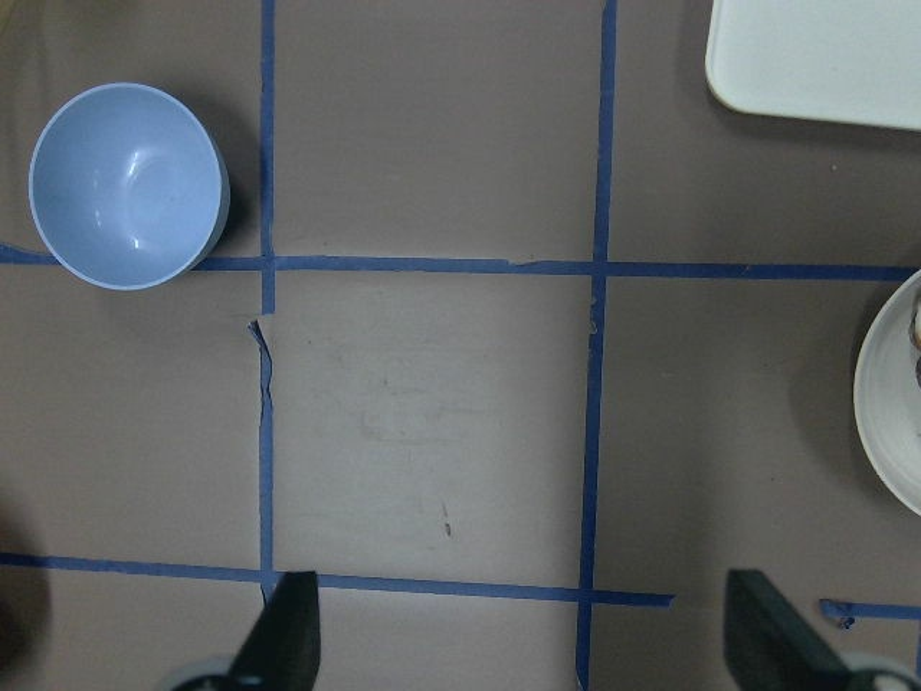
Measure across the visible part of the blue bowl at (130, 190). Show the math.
Real size ≈ 12.9 cm
Opposite edges: (80, 94), (171, 276)
Size in the image = √((171 - 80)² + (276 - 94)²) = 203 px
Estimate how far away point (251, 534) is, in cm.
50.5
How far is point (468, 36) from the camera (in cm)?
46.4
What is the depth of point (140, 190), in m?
0.482
